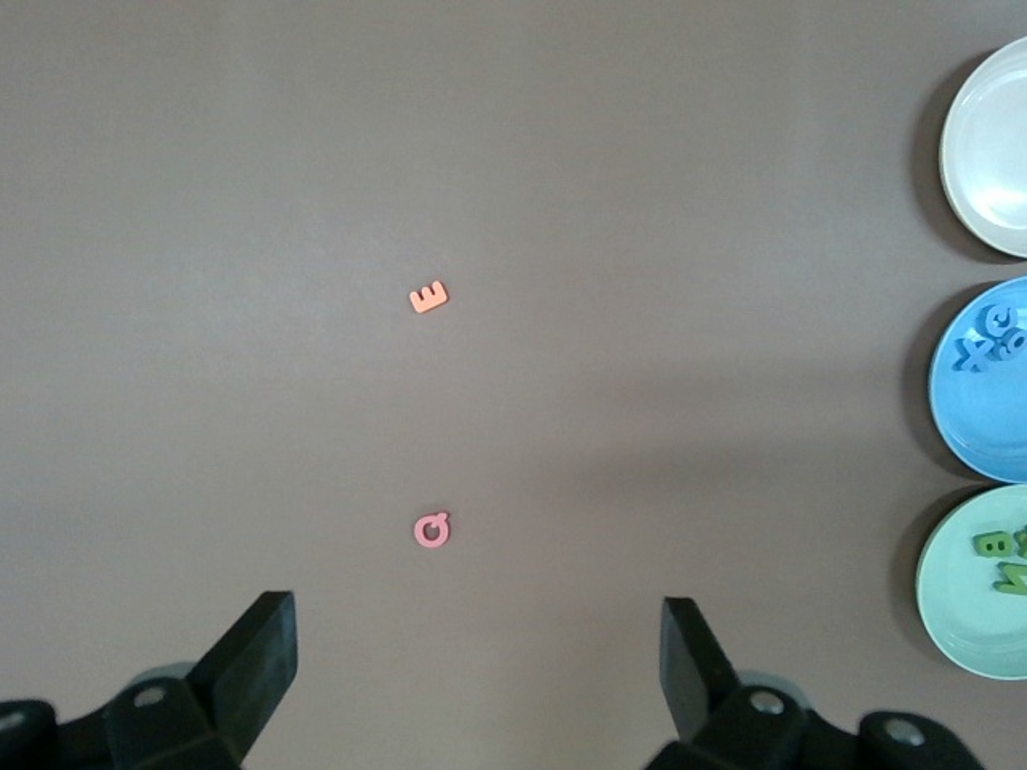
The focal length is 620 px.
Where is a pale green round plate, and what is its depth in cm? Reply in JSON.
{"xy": [971, 594], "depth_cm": 62.2}
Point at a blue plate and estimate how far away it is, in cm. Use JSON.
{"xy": [979, 368], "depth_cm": 59.6}
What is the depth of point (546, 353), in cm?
59.6
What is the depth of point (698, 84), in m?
0.573
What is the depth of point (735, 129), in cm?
57.7
